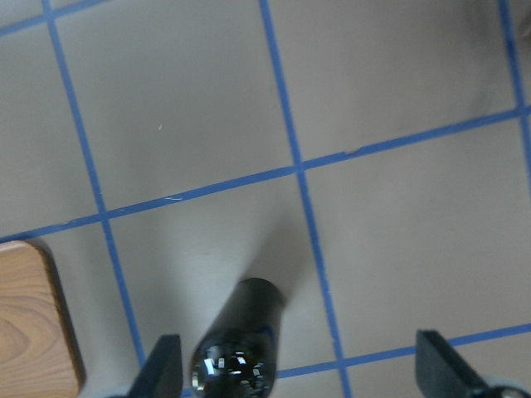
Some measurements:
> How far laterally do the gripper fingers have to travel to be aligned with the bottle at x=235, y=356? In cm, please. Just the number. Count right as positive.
-3.7
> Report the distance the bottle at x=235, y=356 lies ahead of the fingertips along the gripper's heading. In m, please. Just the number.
0.131
